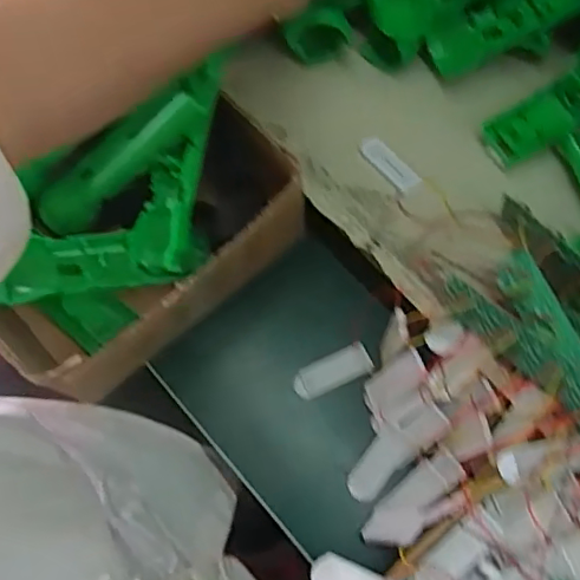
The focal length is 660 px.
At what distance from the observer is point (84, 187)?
48.6 centimetres

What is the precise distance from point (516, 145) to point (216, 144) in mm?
230

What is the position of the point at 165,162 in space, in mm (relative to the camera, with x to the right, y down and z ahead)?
(-80, -84, 451)

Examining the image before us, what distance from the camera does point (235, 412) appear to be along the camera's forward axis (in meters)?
0.495

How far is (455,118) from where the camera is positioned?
55.0 cm

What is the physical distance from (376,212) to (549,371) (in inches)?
7.20

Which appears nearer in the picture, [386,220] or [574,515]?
[574,515]

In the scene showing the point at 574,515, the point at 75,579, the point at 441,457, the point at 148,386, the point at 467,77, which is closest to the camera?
the point at 75,579

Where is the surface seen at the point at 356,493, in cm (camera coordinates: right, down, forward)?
(4.7, 14.0, 44.7)

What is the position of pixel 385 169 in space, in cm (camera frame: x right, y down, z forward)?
(7.7, -9.5, 51.5)

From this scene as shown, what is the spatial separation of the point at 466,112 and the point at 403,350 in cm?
23.2

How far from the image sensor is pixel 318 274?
1.650 ft

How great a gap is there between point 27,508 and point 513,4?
0.484m

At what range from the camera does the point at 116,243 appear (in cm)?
47.4

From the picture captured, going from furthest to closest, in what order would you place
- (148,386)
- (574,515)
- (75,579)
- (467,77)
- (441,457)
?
(467,77), (148,386), (441,457), (574,515), (75,579)

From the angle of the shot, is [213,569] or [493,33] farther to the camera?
[493,33]

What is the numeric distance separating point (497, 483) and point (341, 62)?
35.8 centimetres

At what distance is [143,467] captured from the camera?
0.504 metres

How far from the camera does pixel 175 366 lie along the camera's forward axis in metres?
0.497

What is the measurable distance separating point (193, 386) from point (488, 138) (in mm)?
300

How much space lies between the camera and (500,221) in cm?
46.1

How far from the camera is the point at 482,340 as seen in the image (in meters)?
0.420

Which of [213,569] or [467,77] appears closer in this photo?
[213,569]
